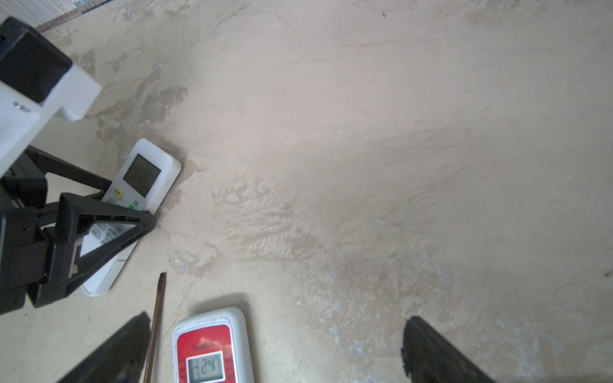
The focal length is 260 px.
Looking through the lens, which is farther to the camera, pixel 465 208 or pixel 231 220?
pixel 231 220

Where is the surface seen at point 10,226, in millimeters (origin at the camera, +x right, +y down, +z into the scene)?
(-154, 17, 119)

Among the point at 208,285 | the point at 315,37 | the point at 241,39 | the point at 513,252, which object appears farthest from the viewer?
the point at 241,39

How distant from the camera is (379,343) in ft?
0.538

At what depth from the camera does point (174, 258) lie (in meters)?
0.210

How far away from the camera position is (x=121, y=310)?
20.9 cm

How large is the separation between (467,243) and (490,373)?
0.063 m

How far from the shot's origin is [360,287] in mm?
174

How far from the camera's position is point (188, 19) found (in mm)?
289

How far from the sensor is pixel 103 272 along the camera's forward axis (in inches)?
8.10

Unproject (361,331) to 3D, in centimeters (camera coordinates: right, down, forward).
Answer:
(3.3, 8.1, 16.8)

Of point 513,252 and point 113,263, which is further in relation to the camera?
point 113,263

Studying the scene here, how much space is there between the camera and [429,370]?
87 mm

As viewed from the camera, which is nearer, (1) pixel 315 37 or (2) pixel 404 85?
(2) pixel 404 85

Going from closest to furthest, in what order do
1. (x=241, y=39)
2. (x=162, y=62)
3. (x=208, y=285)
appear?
(x=208, y=285)
(x=241, y=39)
(x=162, y=62)

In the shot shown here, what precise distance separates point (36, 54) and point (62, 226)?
0.091 metres

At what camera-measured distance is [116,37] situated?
1.038 ft

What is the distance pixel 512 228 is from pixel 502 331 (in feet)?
0.175

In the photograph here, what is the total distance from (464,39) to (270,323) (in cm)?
23.7

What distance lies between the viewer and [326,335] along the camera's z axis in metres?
0.171

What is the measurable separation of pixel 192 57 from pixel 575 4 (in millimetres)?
312

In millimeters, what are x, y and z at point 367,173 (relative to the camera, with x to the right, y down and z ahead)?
(42, -12, 193)

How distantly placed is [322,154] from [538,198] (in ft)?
0.430
